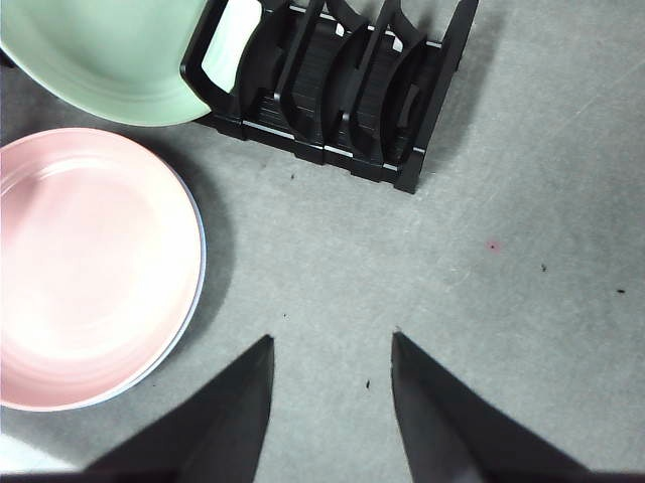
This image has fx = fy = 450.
Prompt: Gripper needs to face the green plate at (112, 60). What's the shift across and up/down? Reply in plain English.
Response: 153 mm to the left and 74 mm up.

Prompt: What side-to-side motion aligns the claw with the pink plate at (91, 272)? Reply in plain English.
Response: Roughly 183 mm to the left for the pink plate at (91, 272).

Prompt: Still short of the green plate at (112, 60) after the jaws advance 600 mm straight ahead? Write 1 for yes and 0 for no.
Response: 0

Prompt: How much more must the gripper move forward for its fingers to be level with the pink plate at (91, 272)? Reply in plain English.
Response: Around 212 mm to go.

